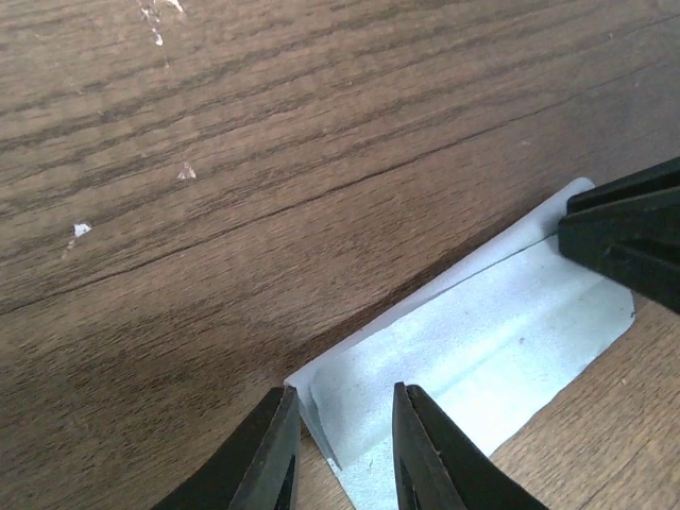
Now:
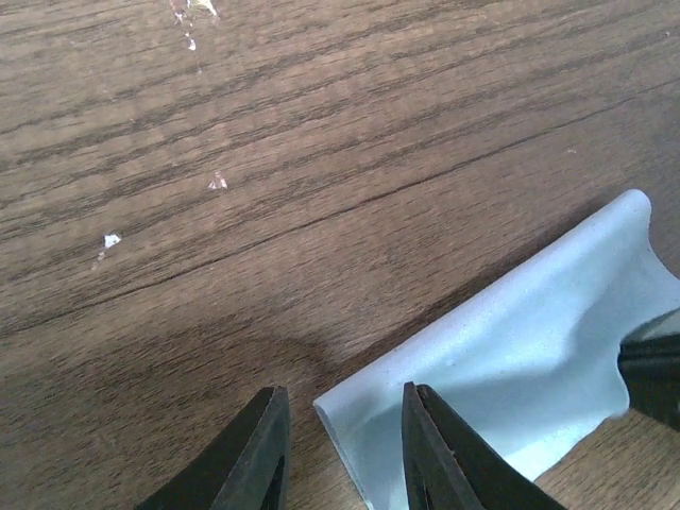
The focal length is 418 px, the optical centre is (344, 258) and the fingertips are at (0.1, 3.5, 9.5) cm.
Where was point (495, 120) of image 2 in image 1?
[453, 114]
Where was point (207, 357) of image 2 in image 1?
[179, 341]
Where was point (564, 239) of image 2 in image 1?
[519, 224]
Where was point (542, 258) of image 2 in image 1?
[499, 242]
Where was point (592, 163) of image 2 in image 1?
[544, 153]
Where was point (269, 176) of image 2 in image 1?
[237, 167]
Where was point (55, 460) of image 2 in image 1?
[27, 445]
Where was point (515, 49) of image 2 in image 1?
[471, 48]
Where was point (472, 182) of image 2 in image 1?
[432, 171]
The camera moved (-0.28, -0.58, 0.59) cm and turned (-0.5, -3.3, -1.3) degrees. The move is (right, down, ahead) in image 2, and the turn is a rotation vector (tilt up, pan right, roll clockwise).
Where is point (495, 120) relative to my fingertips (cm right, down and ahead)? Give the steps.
Match in image 1: (453, 114)
Lens distortion: small
Corrected for the turn = (453, 114) rotated by (0.5, 3.3, 1.3) degrees = (483, 110)
Parallax in x = 483 − 495 = -12 px
Pixels from centre = 483 − 344 = 139 px
Depth = (focal length × move right − pixels from centre × move ahead) / parallax = (418 × (-0.28) − 139 × 0.59) / (-12) = (-117.04 − 82.01) / (-12) = -199.05 / (-12) = 16.6 cm
Right of the camera = (x − centre x) × depth / focal length = (495 − 344) × 16.6 / 418 = 6.0 cm
Down from the camera = (y − centre y) × depth / focal length = (120 − 258) × 16.6 / 418 = -5.5 cm
From the fingertips = (right, down, depth) − fingertips = (6.0, -5.5, 16.6) − (0.1, 3.5, 9.5) = (5.9, -9.0, 7.1) cm
Between the fingers? no
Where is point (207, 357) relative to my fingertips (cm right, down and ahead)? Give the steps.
Match in image 1: (179, 341)
Lens distortion: small
Corrected for the turn = (179, 341) rotated by (0.5, 3.3, 1.3) degrees = (205, 332)
Parallax in y = 332 − 357 = -25 px
Pixels from centre = 332 − 258 = 74 px
Depth = (focal length × move down − pixels from centre × move ahead) / parallax = (418 × (-0.58) − 74 × 0.59) / (-25) = (-242.44 − 43.66) / (-25) = -286.1 / (-25) = 11.4 cm
Right of the camera = (x − centre x) × depth / focal length = (207 − 344) × 11.4 / 418 = -3.7 cm
Down from the camera = (y − centre y) × depth / focal length = (357 − 258) × 11.4 / 418 = 2.7 cm
From the fingertips = (right, down, depth) − fingertips = (-3.7, 2.7, 11.4) − (0.1, 3.5, 9.5) = (-3.8, -0.8, 1.9) cm
Between the fingers? no
